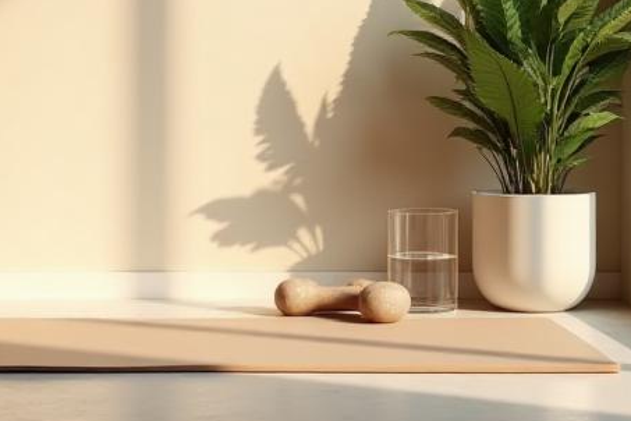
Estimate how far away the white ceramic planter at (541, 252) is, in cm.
292.0
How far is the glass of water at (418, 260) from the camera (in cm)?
291.4
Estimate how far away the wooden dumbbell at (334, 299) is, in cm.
284.4
